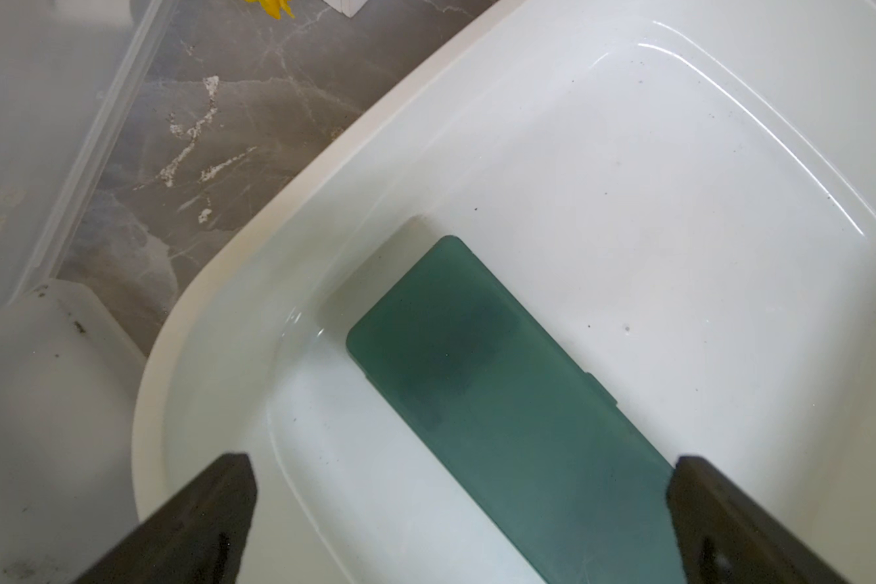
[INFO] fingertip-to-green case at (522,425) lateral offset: right: 30 mm
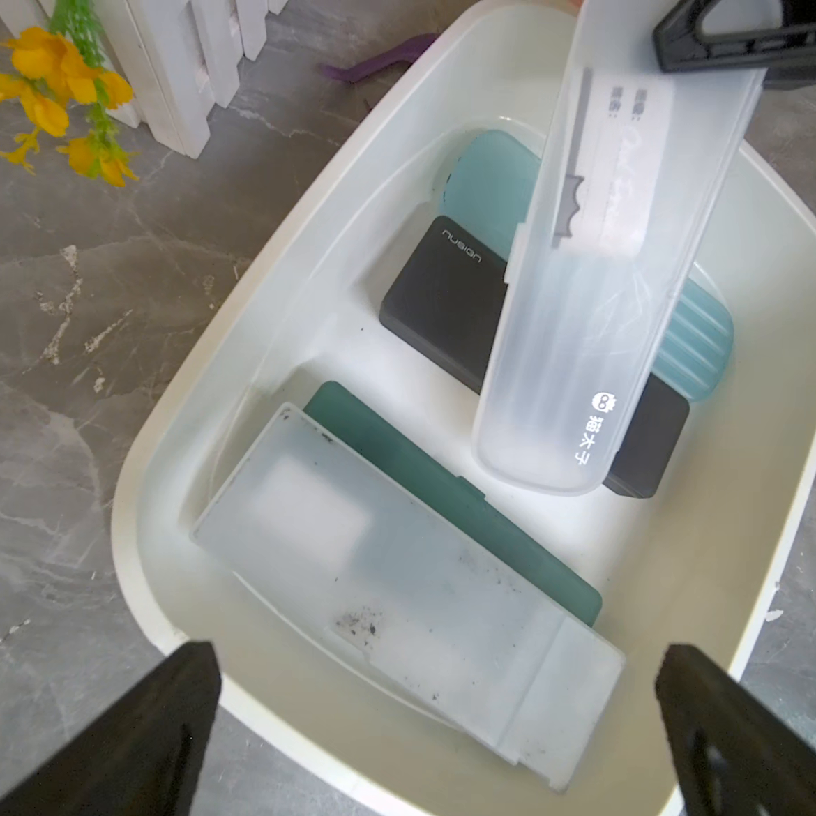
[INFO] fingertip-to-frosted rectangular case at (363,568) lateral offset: left: 30 mm
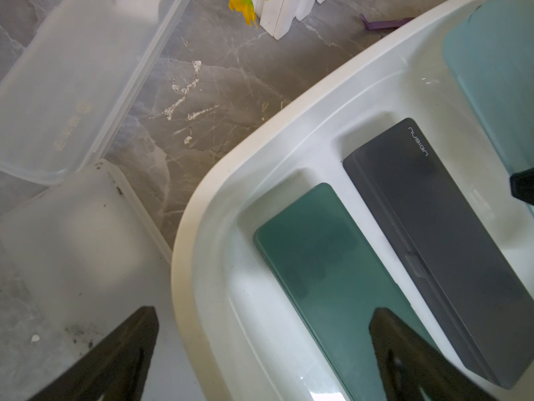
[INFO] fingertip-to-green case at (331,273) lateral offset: right: 51 mm
